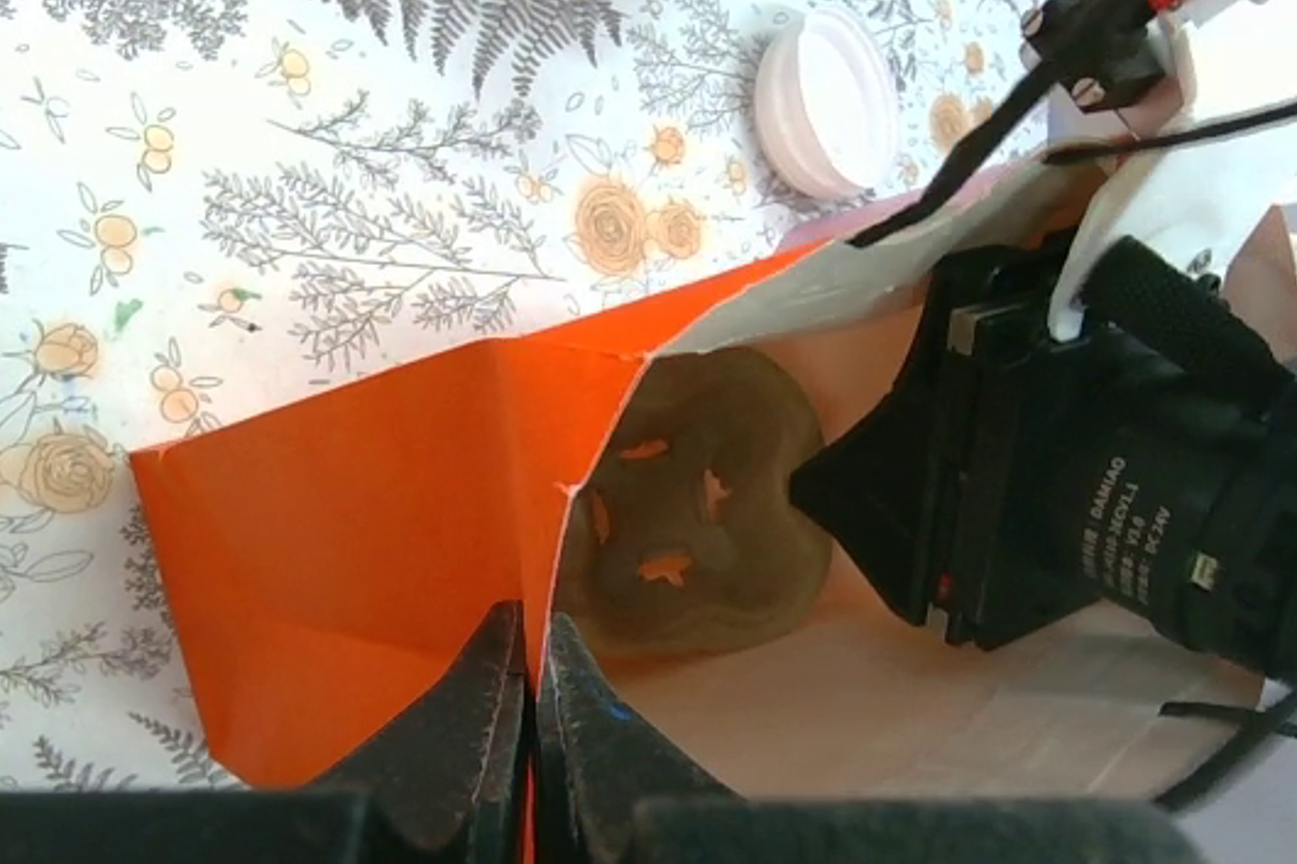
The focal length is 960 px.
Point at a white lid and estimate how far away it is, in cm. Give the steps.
Position in the image: (830, 130)
Opposite edges: (828, 8), (828, 199)
Apparent size = 199 - 8 = 191 px
Real size: about 9.6 cm
Distance from the camera = focal length * real size / apparent size = 960 * 9.6 / 191 = 48.3 cm
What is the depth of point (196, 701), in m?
0.334
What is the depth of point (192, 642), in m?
0.316
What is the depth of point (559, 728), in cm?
9.4
